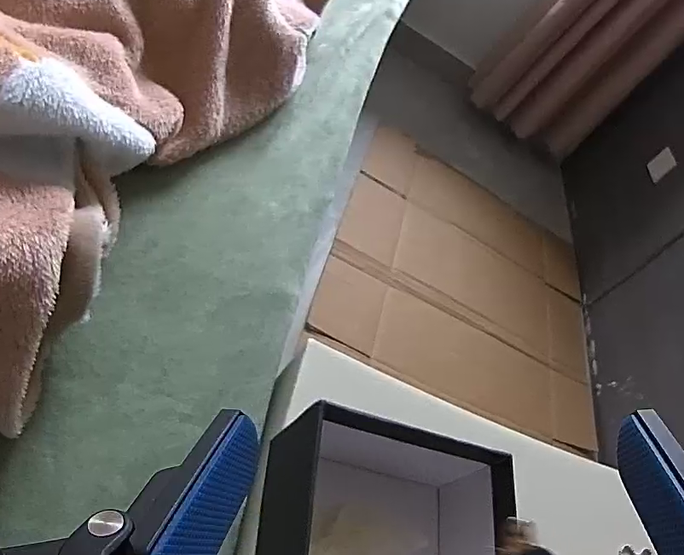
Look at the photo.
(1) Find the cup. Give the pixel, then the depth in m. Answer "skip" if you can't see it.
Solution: skip
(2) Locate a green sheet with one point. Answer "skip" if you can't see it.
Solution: 226,225
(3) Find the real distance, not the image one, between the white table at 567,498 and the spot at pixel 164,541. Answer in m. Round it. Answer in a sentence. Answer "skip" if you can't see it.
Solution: A string stretched from the white table at 567,498 to the spot at pixel 164,541 would measure 0.32 m.
